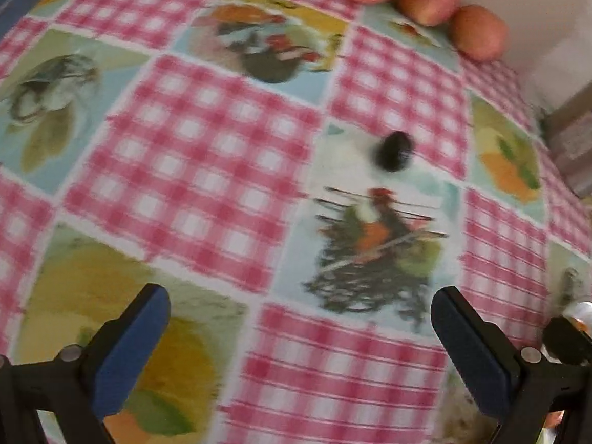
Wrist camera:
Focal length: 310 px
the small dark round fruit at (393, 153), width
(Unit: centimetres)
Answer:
roughly 2.2 cm
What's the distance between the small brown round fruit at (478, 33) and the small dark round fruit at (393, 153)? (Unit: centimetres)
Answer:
roughly 22.3 cm
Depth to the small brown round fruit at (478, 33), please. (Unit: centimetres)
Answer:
roughly 27.3 cm
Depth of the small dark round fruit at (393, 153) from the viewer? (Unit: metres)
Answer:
roughly 0.189 m
